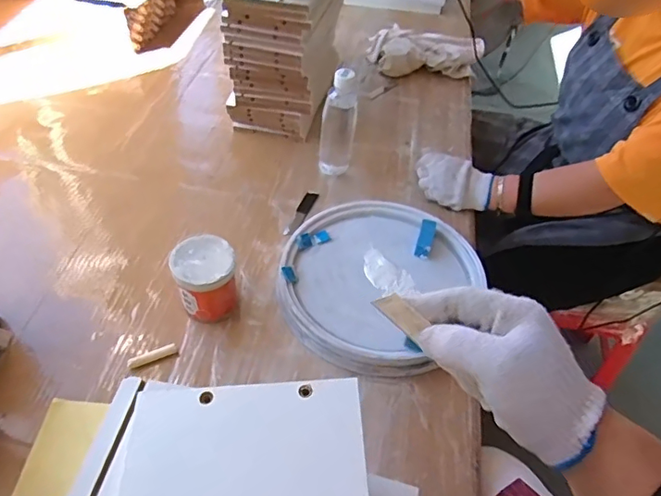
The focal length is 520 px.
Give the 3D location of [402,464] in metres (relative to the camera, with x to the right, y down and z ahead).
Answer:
(0.086, 0.261, 0.605)

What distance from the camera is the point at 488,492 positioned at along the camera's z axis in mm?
601

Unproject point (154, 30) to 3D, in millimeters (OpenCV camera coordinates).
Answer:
(-438, -536, 1301)

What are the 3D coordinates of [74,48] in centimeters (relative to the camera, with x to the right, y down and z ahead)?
(-60.5, -46.7, 122.7)

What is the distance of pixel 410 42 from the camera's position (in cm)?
129.5

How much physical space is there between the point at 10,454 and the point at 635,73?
1.059m

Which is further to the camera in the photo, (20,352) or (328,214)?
(328,214)

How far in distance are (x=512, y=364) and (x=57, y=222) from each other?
2.568ft

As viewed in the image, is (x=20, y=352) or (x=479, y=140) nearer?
(x=20, y=352)

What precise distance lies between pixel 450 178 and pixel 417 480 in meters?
0.520

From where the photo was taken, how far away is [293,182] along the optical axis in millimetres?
946

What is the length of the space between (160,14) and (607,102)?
1039 mm

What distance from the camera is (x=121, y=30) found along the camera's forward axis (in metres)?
1.284

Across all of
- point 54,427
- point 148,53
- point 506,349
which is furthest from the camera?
point 148,53

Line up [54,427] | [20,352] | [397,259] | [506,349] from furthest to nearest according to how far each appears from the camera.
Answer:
[397,259] > [20,352] > [54,427] > [506,349]

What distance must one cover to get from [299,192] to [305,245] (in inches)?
6.12

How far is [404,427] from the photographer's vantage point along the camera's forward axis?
0.637 m

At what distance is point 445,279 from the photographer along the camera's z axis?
2.579ft

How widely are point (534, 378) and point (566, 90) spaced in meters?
0.855

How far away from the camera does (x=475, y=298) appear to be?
34.7 centimetres

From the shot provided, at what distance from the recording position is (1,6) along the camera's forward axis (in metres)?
1.364

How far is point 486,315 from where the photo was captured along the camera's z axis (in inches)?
13.42

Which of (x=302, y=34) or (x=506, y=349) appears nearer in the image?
(x=506, y=349)
